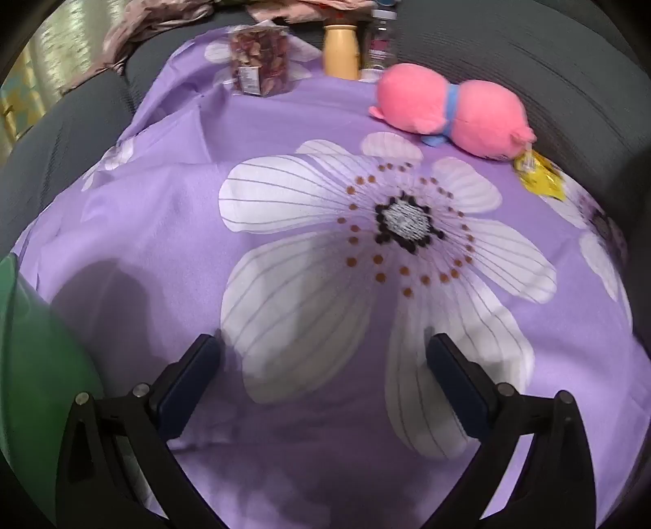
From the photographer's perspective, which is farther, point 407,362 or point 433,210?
point 433,210

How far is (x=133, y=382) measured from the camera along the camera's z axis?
9.4 cm

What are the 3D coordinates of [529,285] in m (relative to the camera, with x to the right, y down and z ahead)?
(0.127, 0.012, 0.119)

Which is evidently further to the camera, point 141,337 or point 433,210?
point 433,210

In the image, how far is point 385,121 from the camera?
23.6cm

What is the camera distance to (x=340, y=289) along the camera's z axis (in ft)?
0.397

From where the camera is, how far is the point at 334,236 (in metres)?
0.139

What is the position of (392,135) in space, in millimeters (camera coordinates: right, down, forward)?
(65, -129, 218)

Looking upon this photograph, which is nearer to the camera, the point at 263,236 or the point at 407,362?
the point at 407,362

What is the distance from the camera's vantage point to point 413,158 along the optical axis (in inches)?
7.59

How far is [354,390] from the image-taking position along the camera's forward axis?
0.097 meters

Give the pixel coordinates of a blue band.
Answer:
[452,116]

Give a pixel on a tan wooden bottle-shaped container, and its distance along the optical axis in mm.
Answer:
(341, 51), 312 mm

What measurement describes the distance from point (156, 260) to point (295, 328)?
0.097 metres

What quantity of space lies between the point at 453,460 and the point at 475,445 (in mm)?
13

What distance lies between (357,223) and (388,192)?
3.6 centimetres

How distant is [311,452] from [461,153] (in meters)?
0.268

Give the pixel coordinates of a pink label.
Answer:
(380, 43)

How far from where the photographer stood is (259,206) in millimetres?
141

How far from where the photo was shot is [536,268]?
12.7 centimetres
